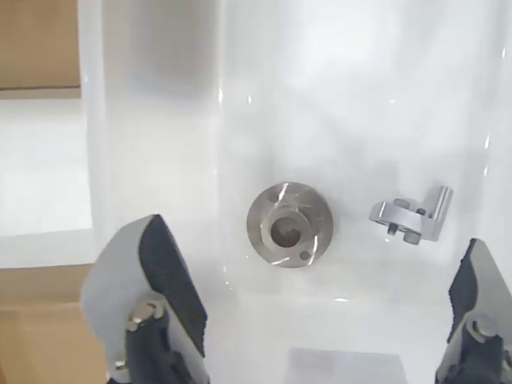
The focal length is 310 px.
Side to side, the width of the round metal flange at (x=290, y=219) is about 54mm.
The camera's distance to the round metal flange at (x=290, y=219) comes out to 187mm.
